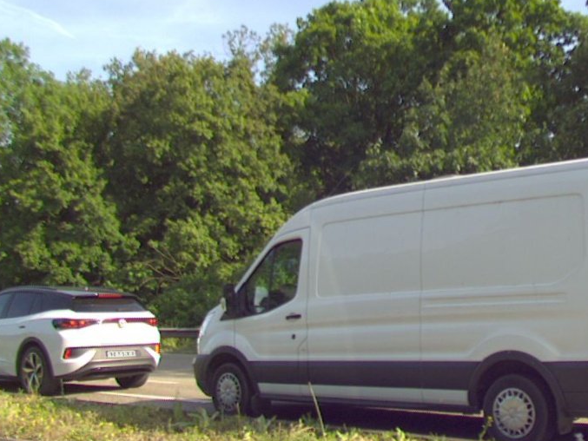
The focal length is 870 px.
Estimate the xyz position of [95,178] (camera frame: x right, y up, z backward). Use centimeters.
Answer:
(-904, 184, -4180)

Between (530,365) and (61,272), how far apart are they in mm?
36318

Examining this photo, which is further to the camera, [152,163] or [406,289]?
[152,163]

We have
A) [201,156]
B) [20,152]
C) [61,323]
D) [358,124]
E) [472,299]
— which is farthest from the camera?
[358,124]

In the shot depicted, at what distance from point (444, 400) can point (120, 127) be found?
39.7m

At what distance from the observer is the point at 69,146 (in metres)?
46.8

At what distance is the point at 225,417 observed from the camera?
9650 mm

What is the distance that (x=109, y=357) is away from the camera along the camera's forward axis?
42.7 ft

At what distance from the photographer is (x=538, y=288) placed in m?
6.90

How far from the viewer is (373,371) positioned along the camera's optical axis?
811cm

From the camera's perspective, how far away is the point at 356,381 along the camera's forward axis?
8254 mm

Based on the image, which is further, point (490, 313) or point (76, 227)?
point (76, 227)

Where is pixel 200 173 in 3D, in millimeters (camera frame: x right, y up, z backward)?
(-4243, 2106, -41540)

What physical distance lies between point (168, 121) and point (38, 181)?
701cm

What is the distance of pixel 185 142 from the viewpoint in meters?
43.1

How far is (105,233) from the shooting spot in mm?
40898

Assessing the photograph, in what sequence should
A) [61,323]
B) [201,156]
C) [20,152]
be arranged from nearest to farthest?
[61,323] → [201,156] → [20,152]

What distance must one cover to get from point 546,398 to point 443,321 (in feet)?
3.86

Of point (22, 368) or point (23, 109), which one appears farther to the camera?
point (23, 109)

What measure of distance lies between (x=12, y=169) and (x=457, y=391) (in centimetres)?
4917

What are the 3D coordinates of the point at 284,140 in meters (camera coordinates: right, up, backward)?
(-0.43, 4.21, -47.97)

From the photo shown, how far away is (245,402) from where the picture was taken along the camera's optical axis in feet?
31.0

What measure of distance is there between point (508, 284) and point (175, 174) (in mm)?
37767
